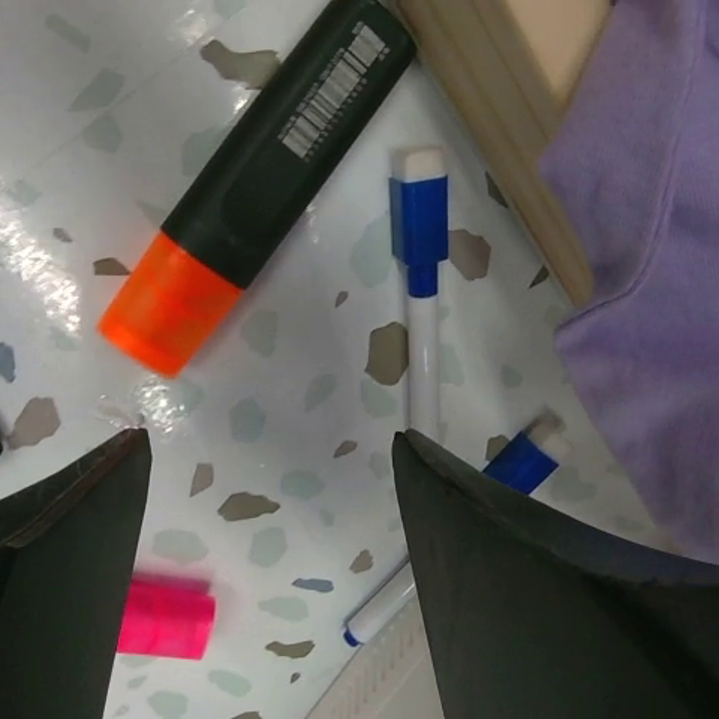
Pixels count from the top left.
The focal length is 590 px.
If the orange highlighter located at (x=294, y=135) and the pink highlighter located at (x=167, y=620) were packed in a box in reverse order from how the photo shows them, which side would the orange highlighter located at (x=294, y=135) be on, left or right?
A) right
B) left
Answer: B)
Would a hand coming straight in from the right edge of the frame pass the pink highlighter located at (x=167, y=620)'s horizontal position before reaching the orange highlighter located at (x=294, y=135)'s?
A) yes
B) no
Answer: B)
